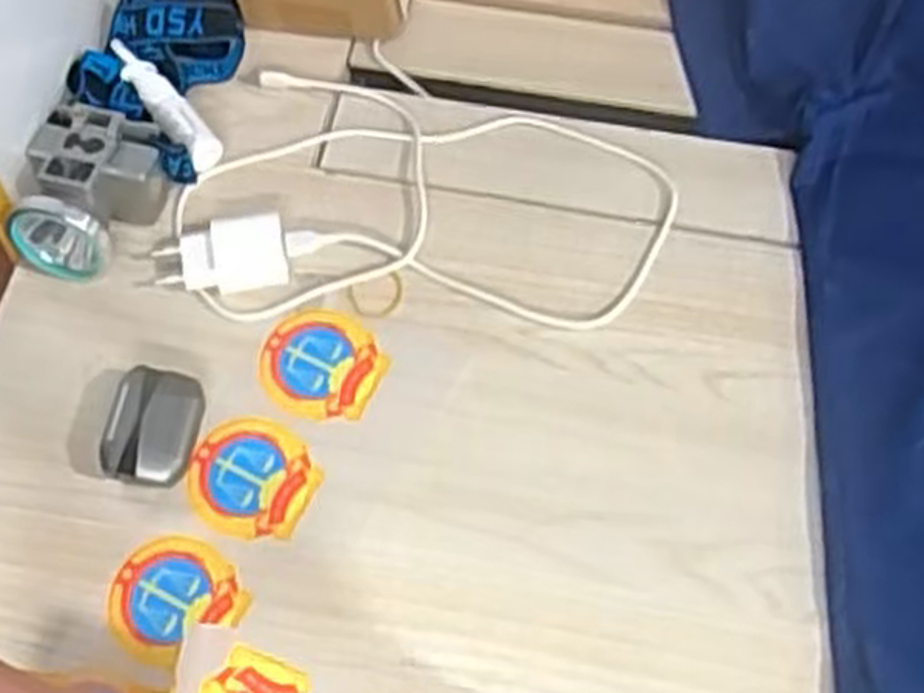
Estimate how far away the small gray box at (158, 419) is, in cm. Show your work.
Edges: (167, 369), (135, 484)
Actual span ≈ 6.1 cm
Apparent span = sqrt((167 - 135)^2 + (484 - 369)^2) = 119 px
Focal length ≈ 1170 px
Depth = focal length * actual span / apparent span = 1170 * 6.1 / 119 = 60.0 cm
